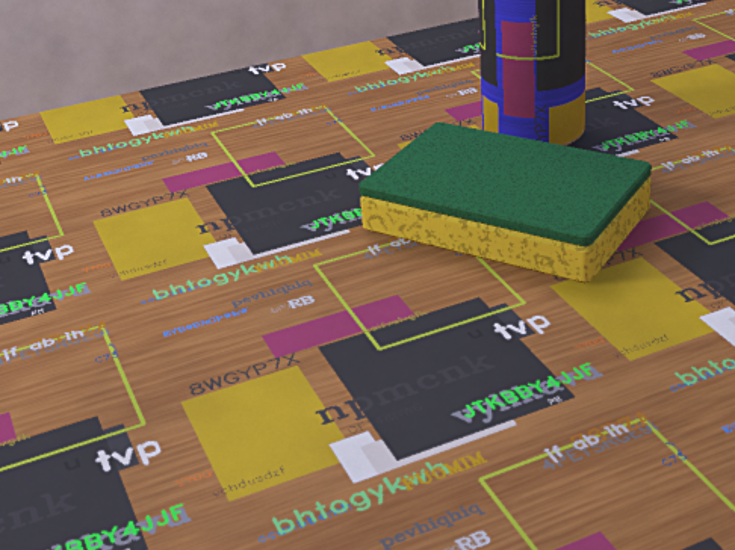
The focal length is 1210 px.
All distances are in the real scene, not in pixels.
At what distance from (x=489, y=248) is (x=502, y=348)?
0.064 m

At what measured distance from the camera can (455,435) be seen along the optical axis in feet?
1.390

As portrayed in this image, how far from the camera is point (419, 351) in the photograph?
1.537 feet

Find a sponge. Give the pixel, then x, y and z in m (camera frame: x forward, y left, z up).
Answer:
[508, 200], at (0.515, -0.061, 0.032)

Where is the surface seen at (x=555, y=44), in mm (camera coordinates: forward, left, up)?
(570, -90, 111)

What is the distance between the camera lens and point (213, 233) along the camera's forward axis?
561mm

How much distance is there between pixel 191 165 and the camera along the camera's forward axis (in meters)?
0.623

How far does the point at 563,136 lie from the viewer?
0.598 metres

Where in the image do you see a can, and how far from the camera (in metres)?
(533, 0), 0.557 metres

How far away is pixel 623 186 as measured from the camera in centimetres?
51.7

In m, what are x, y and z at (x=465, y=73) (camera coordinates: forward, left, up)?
(0.700, -0.057, 0.118)

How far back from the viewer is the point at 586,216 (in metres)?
0.498

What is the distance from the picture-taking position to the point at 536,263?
1.658 feet
